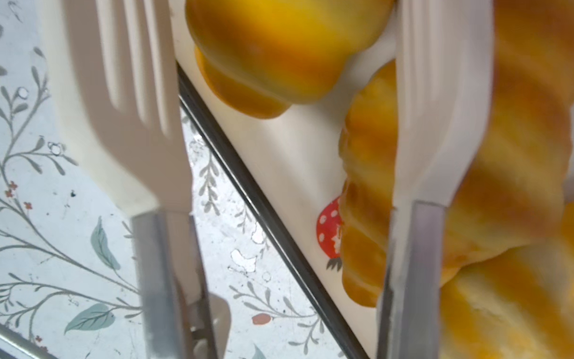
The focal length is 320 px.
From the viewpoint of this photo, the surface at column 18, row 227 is 6.7 inches away.
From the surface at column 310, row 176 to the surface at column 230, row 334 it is 3.9 inches.
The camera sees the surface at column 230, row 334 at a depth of 7.0 inches.
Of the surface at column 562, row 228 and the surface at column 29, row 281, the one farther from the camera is the surface at column 29, row 281.
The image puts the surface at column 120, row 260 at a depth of 6.8 inches.
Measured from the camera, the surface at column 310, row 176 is 5.7 inches away.
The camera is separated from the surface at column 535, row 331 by 4.5 inches.
